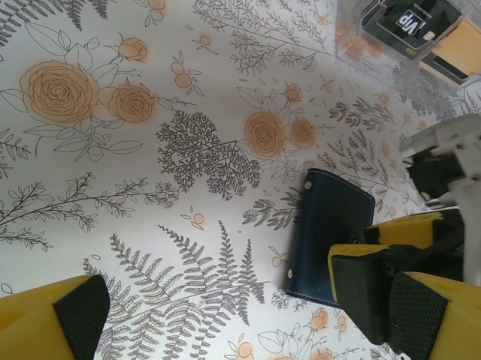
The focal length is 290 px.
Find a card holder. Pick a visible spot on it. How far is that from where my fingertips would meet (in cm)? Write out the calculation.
Where the fingertips would meet: at (248, 287), depth ≈ 9.4 cm
Card holder: at (336, 213), depth ≈ 25.0 cm
Forward = object depth - fingertip depth = 25.0 - 9.4 = 15.6 cm
Right of the fingertips ≈ 7.8 cm
Down from the fingertips ≈ -0.6 cm
Distance = √(forward² + right² + down²) = √(15.6² + 7.8² + (-0.6)²) = 17.5 cm
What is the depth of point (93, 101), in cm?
18.4
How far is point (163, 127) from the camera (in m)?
0.204
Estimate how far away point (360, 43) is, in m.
0.323
